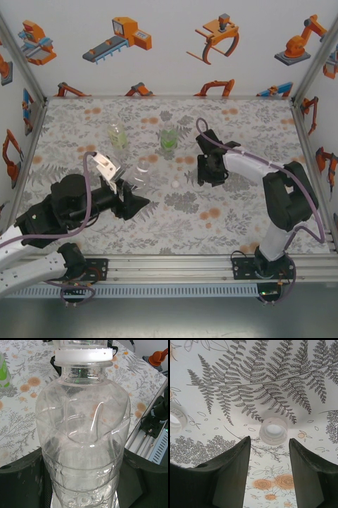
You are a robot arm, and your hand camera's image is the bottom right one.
the pale cap at <273, 430> from gripper fingertips (cm):
1.4
